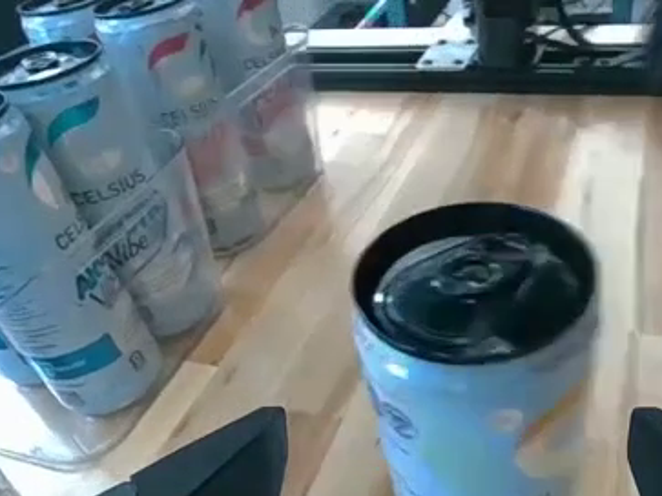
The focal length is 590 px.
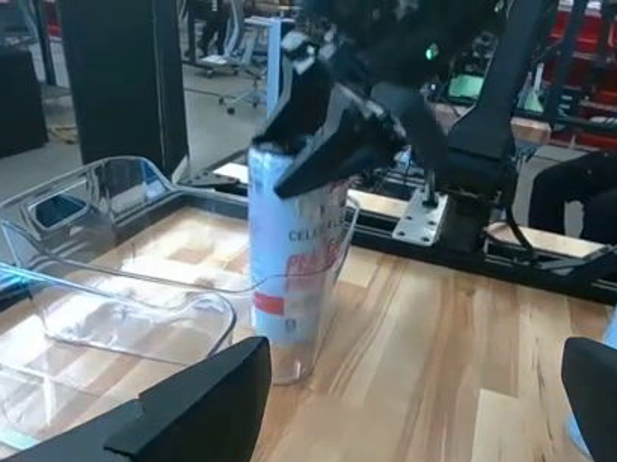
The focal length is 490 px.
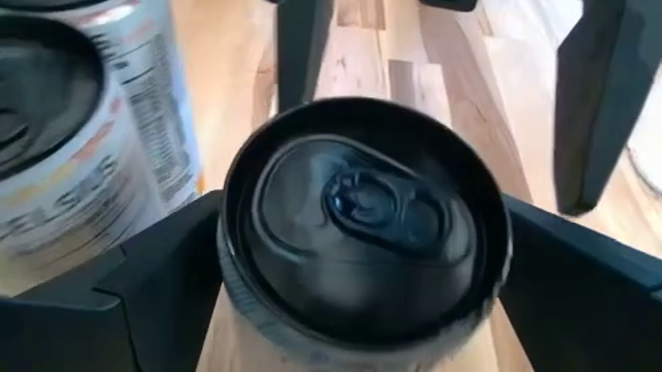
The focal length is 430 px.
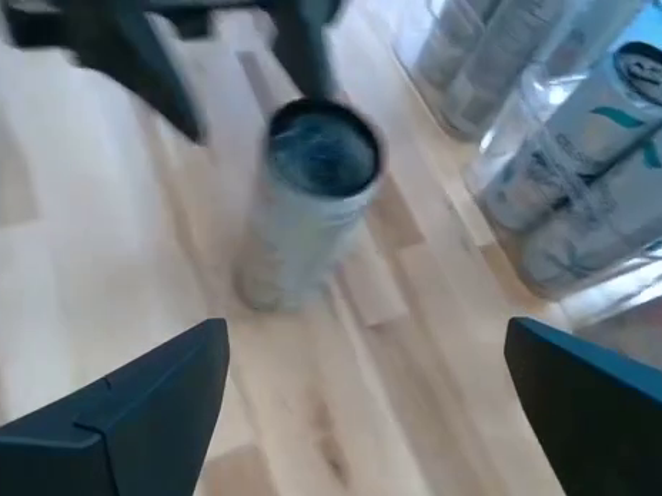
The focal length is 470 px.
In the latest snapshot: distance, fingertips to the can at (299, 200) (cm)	11.2
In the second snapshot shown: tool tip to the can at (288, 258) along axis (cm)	22.2
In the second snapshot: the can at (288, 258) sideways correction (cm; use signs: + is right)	-7.3
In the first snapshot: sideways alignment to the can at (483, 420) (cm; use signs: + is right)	0.4
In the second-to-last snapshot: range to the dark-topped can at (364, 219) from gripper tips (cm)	2.5
